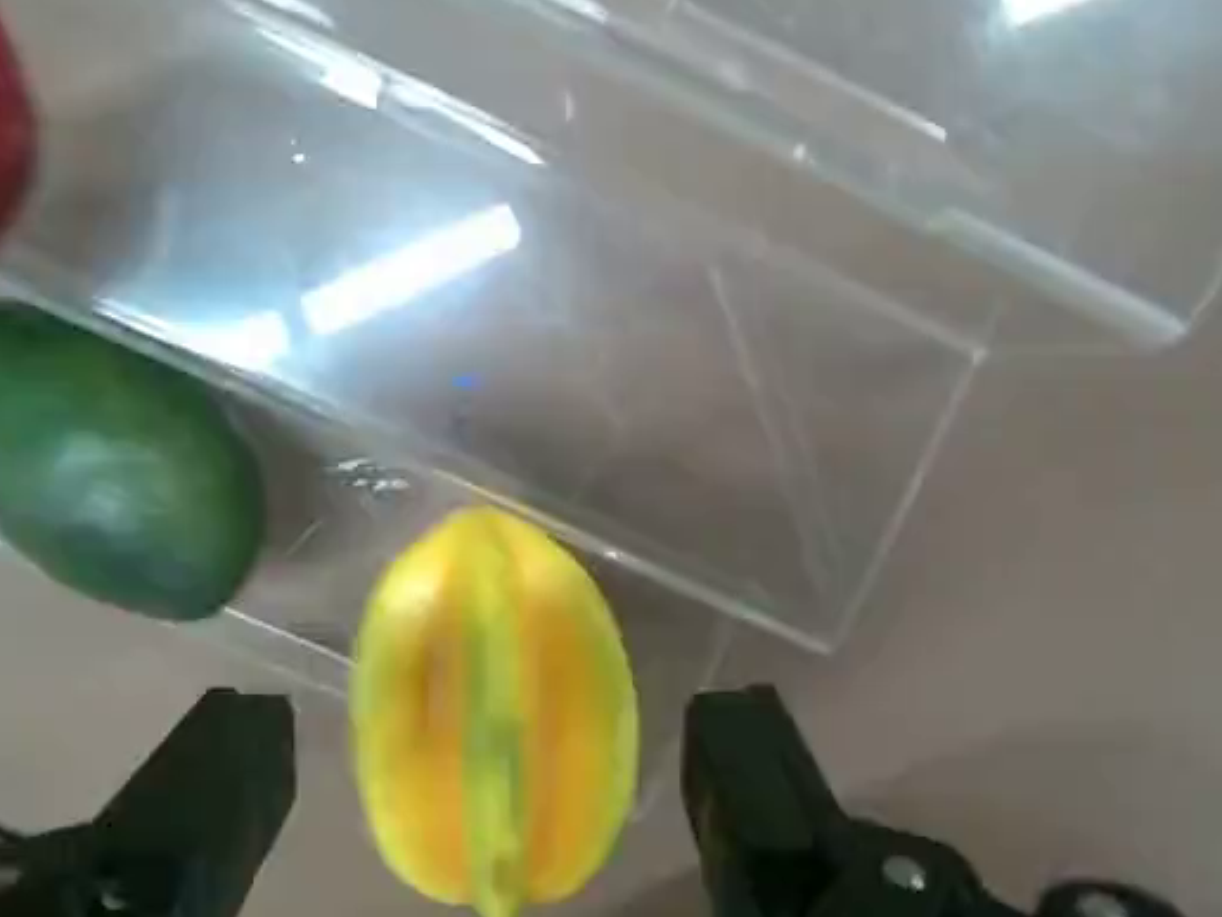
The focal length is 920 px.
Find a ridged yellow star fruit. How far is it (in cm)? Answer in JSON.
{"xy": [491, 671], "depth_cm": 21.2}
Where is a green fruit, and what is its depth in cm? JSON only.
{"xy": [107, 463], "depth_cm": 20.7}
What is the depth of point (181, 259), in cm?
28.1
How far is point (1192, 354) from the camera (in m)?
0.30
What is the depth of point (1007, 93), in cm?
29.1
